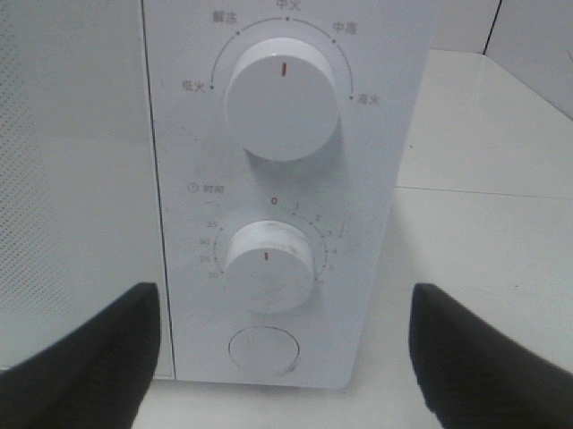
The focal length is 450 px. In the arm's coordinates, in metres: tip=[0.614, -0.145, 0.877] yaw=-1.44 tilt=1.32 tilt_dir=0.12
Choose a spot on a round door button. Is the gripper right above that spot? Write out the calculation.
Round door button: at (261, 351)
Going straight down, the gripper lands: below the picture
Offset right in the picture ≈ -0.007 m
Offset up in the picture ≈ 0.061 m
Picture right, in the arm's axes = (cos(yaw), sin(yaw)) = (cos(-1.44), sin(-1.44)) = (0.130, -0.991)
Picture up, in the arm's axes = (-sin(yaw), cos(yaw)) = (0.991, 0.130)
Move = offset right · picture right + offset up · picture up = -0.007 · (0.130, -0.991) + 0.061 · (0.991, 0.130) = (0.060, 0.015) m
Goal = tip + move = (0.614, -0.145) + (0.060, 0.015) = (0.674, -0.130) m
Distance to move = √(0.060² + 0.015²) = 0.062 m
Lined up (within 0.02 m)? 0.062 ≥ 0.02, so no
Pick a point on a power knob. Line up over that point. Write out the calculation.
Power knob: at (282, 99)
Going straight down, the gripper lands: below the picture
Offset right in the picture ≈ -0.002 m
Offset up in the picture ≈ 0.052 m
Picture right, in the arm's axes = (cos(yaw), sin(yaw)) = (cos(-1.44), sin(-1.44)) = (0.130, -0.991)
Picture up, in the arm's axes = (-sin(yaw), cos(yaw)) = (0.991, 0.130)
Move = offset right · picture right + offset up · picture up = -0.002 · (0.130, -0.991) + 0.052 · (0.991, 0.130) = (0.051, 0.009) m
Goal = tip + move = (0.614, -0.145) + (0.051, 0.009) = (0.665, -0.136) m
Distance to move = √(0.051² + 0.009²) = 0.052 m
Lined up before the move (within 0.02 m)? 0.052 ≥ 0.02, so no
